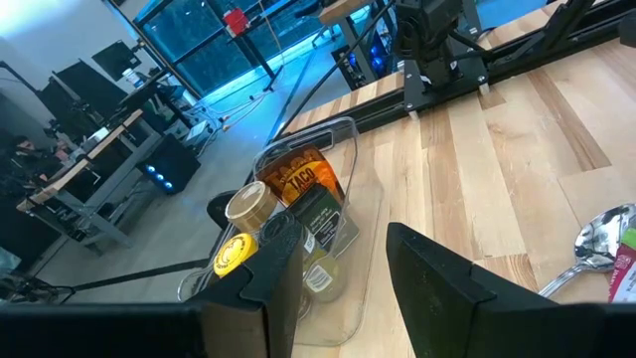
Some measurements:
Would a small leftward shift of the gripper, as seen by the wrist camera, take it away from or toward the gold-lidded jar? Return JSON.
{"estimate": "toward"}
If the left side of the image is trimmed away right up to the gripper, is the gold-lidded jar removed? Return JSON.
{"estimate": "yes"}
